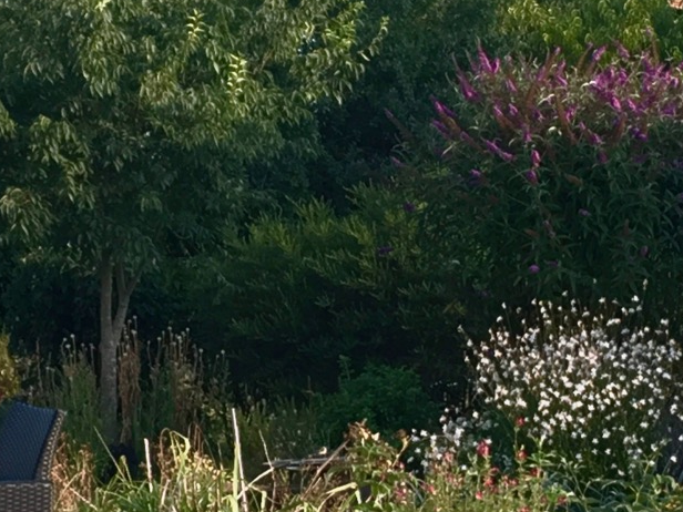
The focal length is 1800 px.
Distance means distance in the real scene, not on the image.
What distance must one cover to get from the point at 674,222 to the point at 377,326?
3.29 meters

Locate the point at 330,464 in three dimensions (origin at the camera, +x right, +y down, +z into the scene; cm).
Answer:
(-5, 95, 812)

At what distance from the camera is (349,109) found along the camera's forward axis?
18.8 meters

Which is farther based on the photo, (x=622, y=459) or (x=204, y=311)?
(x=204, y=311)

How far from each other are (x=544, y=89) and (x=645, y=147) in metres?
0.75

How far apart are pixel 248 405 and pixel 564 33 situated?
222 inches

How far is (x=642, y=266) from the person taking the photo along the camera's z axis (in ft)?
35.6

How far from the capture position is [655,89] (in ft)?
37.8

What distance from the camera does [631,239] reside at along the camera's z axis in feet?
35.5

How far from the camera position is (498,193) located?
36.7ft

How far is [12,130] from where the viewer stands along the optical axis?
13.9 meters

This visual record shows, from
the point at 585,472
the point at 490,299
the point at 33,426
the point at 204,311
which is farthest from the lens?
the point at 204,311

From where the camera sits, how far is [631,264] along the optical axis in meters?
10.8

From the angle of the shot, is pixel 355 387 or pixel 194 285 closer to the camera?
pixel 355 387

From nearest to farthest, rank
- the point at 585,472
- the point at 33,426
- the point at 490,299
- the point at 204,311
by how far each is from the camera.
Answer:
the point at 33,426
the point at 585,472
the point at 490,299
the point at 204,311

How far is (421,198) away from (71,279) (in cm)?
687

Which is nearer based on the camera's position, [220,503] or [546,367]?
[220,503]

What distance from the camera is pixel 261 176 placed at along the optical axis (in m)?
17.6

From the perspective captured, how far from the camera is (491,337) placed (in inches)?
446

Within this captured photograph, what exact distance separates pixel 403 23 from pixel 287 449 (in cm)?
854

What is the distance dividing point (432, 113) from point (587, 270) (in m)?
6.75

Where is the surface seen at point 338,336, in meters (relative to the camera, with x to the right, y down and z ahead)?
(-0.02, 0.63, 14.01)

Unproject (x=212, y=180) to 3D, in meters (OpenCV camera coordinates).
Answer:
(-1.04, -0.61, 14.71)
